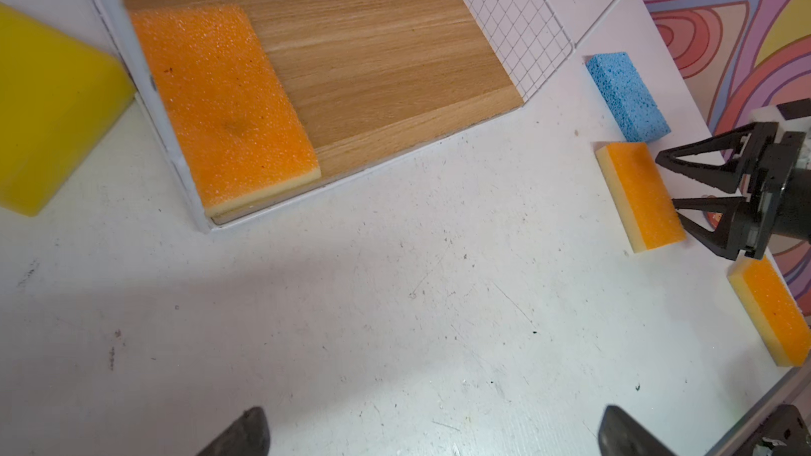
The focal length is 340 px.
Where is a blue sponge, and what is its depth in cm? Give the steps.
Location: (632, 105)
Edges: (603, 53), (651, 140)
Apparent size = √((651 - 603)² + (140 - 53)²) = 99 px
Real size ≈ 12.2 cm
Distance = focal length · real size / apparent size = 340 · 12.2 / 99 = 41.9 cm
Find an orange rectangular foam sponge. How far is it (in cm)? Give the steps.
Location: (247, 148)
Edges: (192, 8), (266, 197)
Apparent size = √((266 - 192)² + (197 - 8)²) = 203 px
Real size ≈ 11.8 cm
Distance = focal length · real size / apparent size = 340 · 11.8 / 203 = 19.8 cm
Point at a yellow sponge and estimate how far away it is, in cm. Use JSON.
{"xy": [39, 94], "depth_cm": 16.5}
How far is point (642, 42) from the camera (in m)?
0.531
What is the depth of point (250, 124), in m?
0.197
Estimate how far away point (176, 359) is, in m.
0.177
